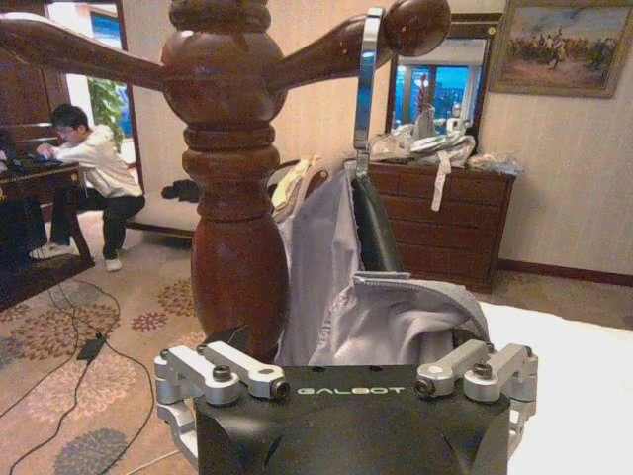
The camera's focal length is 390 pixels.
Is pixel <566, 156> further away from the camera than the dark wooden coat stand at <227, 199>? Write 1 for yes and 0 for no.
1
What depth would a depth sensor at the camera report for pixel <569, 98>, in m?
2.82
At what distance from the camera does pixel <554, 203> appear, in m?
3.09
